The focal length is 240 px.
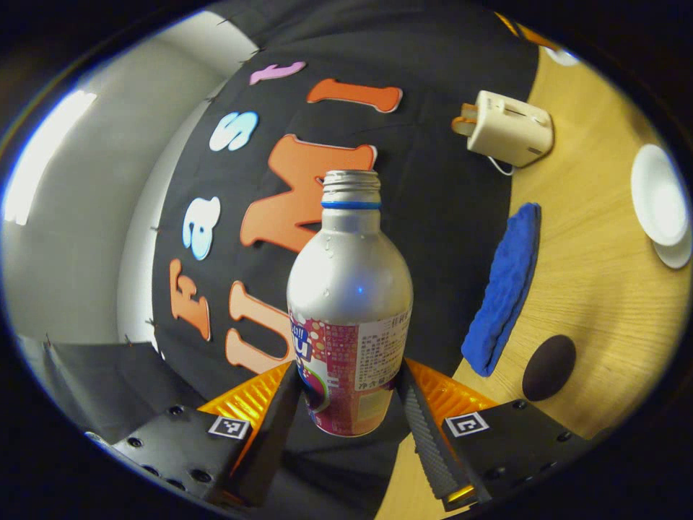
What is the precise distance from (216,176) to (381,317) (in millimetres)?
843

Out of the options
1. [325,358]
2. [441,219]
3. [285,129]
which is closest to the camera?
[325,358]

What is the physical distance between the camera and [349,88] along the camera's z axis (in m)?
0.545

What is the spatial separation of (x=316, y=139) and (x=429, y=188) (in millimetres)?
361

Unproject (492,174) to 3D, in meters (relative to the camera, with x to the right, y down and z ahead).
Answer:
(0.385, -0.257, 0.481)

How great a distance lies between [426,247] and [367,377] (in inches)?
17.41

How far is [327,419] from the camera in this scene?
0.373ft

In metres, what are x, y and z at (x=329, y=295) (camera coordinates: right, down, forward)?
(-0.007, 0.016, 0.089)

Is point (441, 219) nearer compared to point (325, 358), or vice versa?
point (325, 358)

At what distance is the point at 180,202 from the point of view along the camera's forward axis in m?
0.751

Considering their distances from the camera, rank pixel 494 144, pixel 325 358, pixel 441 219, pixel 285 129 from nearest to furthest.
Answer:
pixel 325 358
pixel 494 144
pixel 441 219
pixel 285 129

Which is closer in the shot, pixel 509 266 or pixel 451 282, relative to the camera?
pixel 509 266

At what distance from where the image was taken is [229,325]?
62.2cm

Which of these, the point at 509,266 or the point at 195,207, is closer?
the point at 509,266

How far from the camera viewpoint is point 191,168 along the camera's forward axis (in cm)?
75.0

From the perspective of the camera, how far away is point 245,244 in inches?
24.03

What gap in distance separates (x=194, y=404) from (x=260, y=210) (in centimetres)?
89.4

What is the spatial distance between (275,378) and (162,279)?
100.9 cm

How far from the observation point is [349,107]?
572 mm

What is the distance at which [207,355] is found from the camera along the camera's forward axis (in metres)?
0.649

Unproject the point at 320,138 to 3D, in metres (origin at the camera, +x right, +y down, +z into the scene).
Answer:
(-0.075, -0.404, 0.586)

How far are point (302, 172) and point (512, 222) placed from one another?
530 mm

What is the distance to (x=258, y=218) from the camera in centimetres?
59.6
